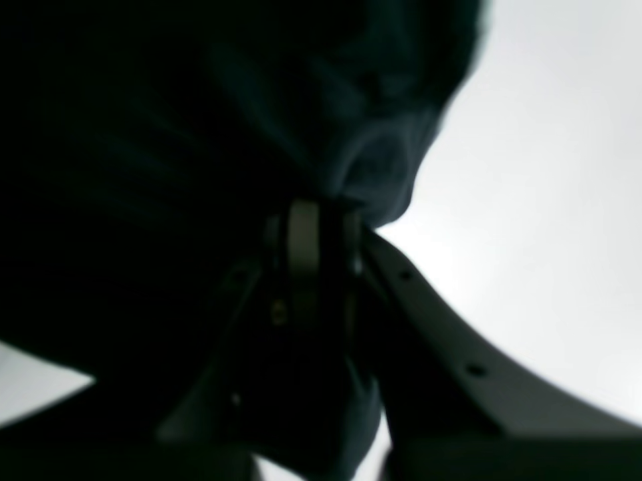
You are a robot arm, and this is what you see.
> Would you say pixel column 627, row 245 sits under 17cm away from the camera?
No
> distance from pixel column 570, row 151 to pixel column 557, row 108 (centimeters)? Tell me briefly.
Just about 3.4cm.
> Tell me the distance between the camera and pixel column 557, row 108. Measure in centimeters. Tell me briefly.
26.7cm from the camera.
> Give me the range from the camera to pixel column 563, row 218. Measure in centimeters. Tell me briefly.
Close to 28.0cm.
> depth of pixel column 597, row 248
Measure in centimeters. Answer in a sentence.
It's 29.1cm away.
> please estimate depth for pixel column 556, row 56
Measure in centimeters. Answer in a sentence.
That's 26.1cm.
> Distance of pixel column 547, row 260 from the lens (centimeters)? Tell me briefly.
Roughly 28.0cm from the viewpoint.
